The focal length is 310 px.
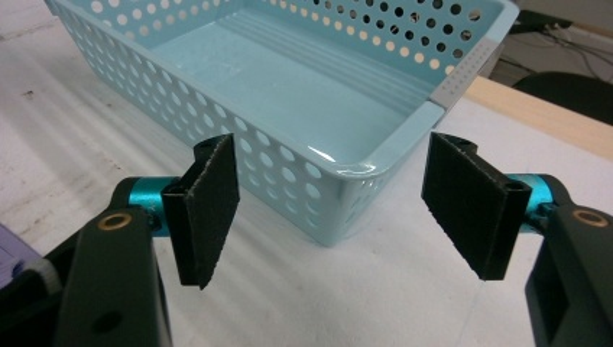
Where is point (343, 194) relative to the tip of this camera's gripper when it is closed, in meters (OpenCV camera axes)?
(0.007, 0.000, 0.023)

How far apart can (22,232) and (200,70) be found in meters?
0.187

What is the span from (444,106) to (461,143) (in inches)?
2.26

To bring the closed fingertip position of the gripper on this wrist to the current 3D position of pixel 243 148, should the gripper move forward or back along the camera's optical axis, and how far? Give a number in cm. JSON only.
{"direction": "forward", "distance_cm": 5.7}

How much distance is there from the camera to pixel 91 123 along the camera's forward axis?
0.813 ft

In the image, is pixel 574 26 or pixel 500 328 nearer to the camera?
pixel 500 328

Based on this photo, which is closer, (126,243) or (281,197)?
(126,243)

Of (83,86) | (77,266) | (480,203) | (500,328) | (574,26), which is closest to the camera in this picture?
(77,266)

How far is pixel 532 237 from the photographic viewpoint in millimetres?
197

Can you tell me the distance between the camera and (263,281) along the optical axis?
172 mm

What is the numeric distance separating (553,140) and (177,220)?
11.71 inches

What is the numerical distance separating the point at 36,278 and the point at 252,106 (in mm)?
216

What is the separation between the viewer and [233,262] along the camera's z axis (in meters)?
0.178

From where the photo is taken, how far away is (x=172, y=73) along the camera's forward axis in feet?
0.546

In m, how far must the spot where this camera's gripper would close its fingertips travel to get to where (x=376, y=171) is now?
0.023

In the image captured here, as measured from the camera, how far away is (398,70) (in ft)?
0.978

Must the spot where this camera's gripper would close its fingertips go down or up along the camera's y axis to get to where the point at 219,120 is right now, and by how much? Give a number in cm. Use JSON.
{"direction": "up", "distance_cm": 3.7}

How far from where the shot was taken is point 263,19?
36.6cm

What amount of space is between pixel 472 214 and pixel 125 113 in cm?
26.5

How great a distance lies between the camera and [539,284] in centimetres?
7.3

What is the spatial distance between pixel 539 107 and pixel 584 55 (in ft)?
5.816

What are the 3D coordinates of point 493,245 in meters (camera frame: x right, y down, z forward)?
(0.048, 0.018, 0.079)

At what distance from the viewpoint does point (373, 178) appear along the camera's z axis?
0.122m

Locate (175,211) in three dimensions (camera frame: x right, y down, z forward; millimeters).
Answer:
(-30, 9, 74)

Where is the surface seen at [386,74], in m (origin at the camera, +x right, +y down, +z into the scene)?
(0.077, -0.094, 0.294)

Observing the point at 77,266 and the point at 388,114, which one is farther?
the point at 388,114

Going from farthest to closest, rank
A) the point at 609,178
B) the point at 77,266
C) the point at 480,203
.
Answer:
the point at 609,178
the point at 480,203
the point at 77,266
